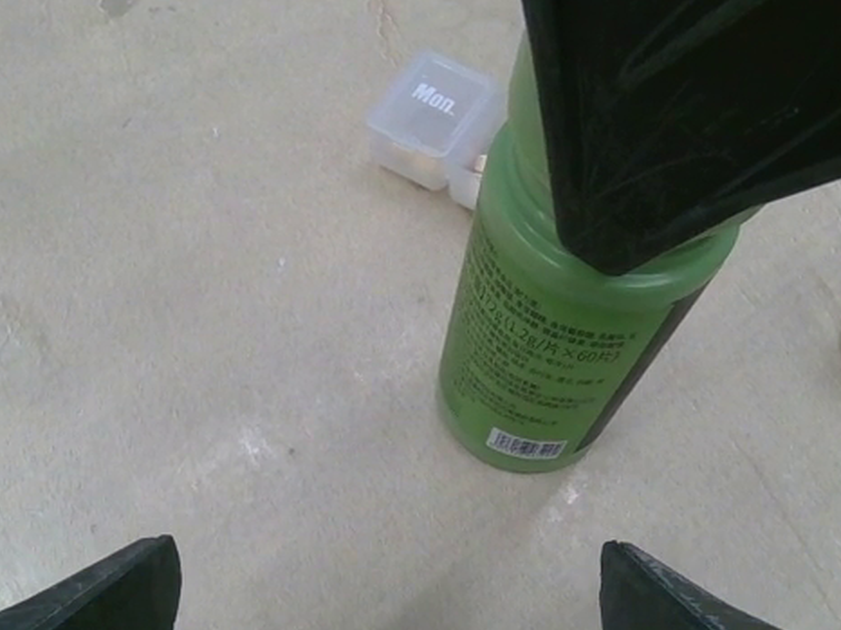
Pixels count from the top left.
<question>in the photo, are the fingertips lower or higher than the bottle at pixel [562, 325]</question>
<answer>In the photo, the fingertips appear lower than the bottle at pixel [562, 325].</answer>
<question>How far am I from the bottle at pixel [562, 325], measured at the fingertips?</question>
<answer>The straight-line distance between the gripper tips and the bottle at pixel [562, 325] is 5.6 centimeters.</answer>
